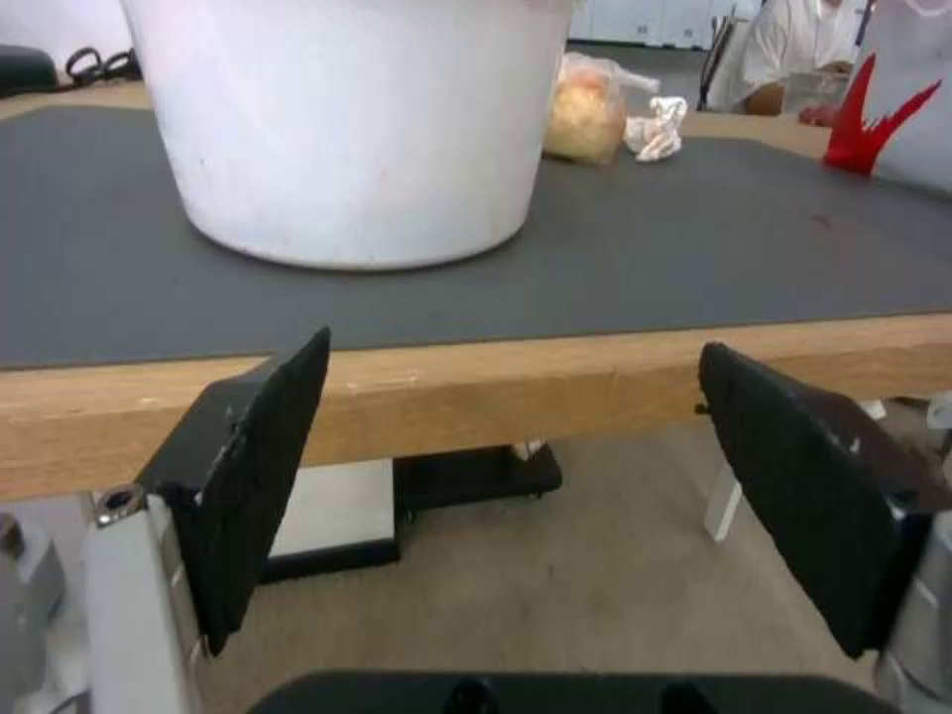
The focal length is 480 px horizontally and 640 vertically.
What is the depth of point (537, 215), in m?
0.299
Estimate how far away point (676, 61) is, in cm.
315.3
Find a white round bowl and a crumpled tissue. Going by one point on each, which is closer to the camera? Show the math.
White round bowl: pixel (346, 119), depth ≈ 17.4 cm
Crumpled tissue: pixel (657, 129), depth ≈ 44.6 cm
Depths: 17.4 < 44.6
Closer to the camera: white round bowl
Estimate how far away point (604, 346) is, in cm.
18.7
